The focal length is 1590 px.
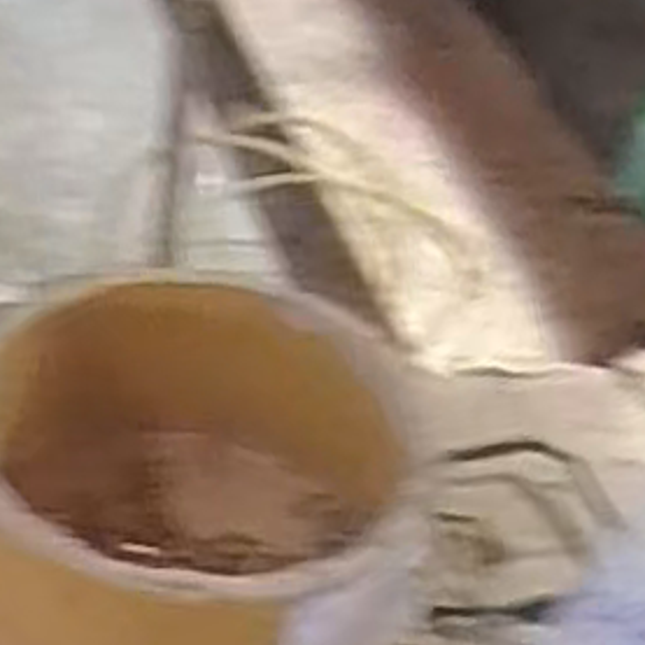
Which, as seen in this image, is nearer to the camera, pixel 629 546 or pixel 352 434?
pixel 629 546

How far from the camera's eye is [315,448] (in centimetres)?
85.7

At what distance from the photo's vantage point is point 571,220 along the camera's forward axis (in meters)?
2.736

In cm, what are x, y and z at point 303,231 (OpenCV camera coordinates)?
(-3.1, -14.6, 256.9)

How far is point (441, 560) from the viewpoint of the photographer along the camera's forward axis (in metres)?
0.840

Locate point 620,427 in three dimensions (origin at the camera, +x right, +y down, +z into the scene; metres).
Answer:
(0.174, 0.061, 0.952)

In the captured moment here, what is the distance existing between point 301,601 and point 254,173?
192.9 cm

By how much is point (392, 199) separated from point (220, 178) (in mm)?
281

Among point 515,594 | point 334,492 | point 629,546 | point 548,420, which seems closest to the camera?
point 629,546

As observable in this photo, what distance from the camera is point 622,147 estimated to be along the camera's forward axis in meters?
2.753

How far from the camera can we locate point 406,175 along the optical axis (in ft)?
8.324

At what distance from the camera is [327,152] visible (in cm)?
250.2

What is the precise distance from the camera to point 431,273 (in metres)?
2.371

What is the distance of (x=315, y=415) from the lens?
844mm

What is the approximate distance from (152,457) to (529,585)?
0.217m

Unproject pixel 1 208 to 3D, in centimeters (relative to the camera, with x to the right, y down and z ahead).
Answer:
(-52.3, -18.6, 255.8)

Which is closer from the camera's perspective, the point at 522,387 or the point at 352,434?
the point at 352,434

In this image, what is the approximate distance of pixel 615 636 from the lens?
0.607 m

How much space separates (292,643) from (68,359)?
232mm

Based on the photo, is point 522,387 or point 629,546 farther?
point 522,387

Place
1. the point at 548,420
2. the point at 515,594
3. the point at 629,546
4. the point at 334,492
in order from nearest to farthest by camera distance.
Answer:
the point at 629,546, the point at 515,594, the point at 334,492, the point at 548,420

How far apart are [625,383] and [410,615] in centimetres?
27.1

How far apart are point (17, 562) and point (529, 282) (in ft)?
5.998
